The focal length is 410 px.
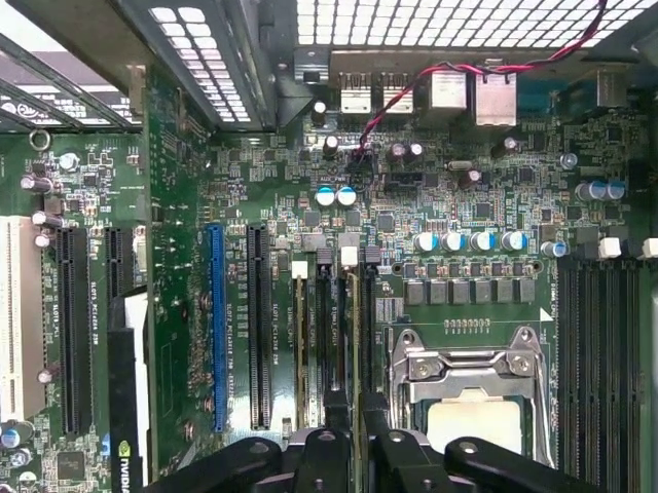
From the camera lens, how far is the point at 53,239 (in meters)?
0.174

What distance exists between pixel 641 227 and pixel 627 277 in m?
0.027

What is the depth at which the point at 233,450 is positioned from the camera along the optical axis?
100 millimetres

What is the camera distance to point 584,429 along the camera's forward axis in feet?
0.625

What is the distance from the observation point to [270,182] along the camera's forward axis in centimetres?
18.5

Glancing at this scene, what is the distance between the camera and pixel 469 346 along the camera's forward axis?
190mm

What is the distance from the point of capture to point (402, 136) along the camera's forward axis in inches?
7.33

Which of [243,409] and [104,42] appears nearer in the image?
[104,42]

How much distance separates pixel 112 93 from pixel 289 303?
0.108 m

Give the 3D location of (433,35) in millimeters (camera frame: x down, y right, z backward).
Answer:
(-76, 37, -142)

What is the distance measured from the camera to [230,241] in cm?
18.4

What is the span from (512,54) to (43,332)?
22.8cm

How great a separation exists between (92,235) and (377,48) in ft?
0.476

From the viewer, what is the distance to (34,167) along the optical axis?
0.179 meters

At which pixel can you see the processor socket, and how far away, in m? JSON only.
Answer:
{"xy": [468, 381], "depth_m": 0.184}

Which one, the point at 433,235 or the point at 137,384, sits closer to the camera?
the point at 137,384

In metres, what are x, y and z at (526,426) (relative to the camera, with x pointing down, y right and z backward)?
(0.081, 0.092, -0.187)
